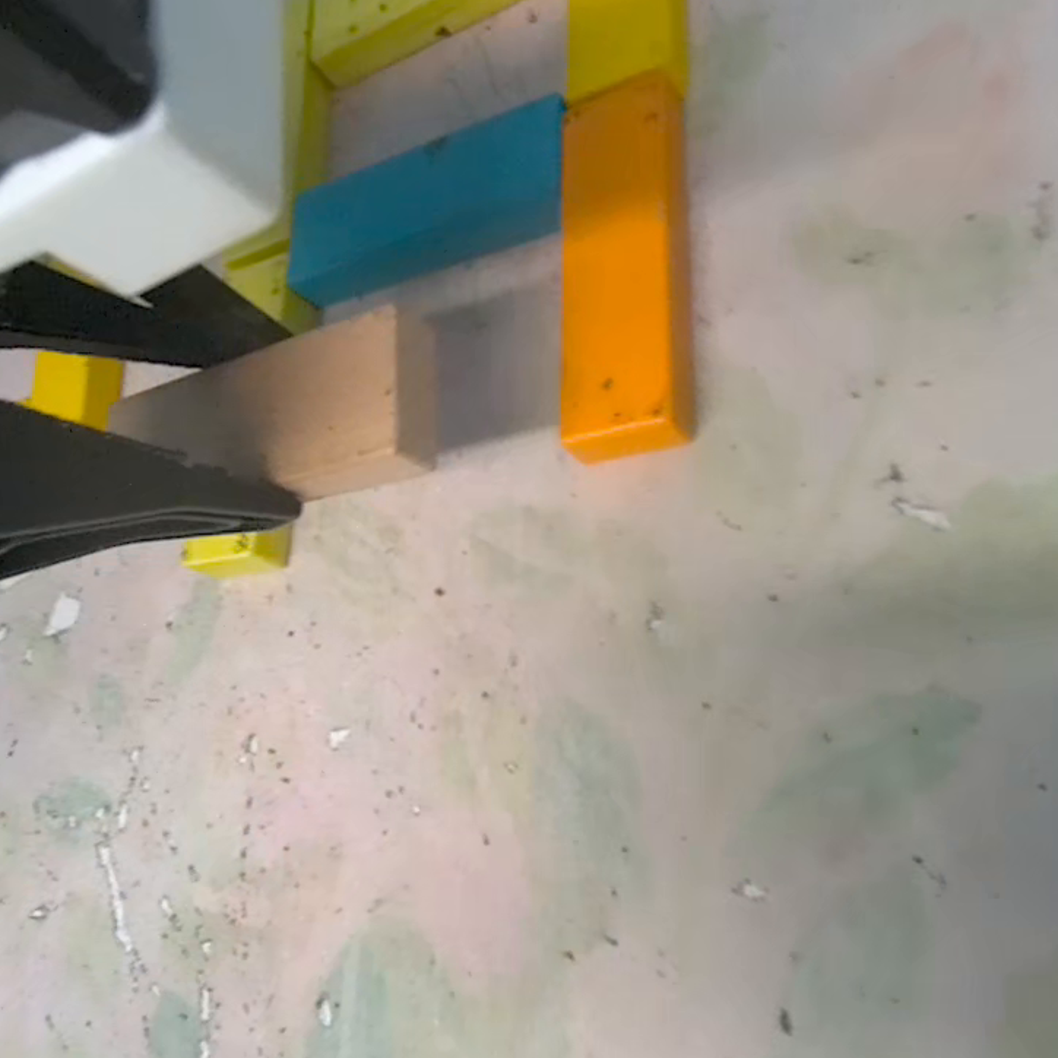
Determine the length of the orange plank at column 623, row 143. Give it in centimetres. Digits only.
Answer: 9.1
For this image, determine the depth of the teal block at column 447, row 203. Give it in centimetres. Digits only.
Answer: 26.8
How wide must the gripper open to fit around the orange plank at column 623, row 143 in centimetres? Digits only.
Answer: 3.0
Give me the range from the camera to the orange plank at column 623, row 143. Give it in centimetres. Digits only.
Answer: 24.4
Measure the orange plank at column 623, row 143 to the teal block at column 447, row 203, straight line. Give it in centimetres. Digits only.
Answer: 5.1
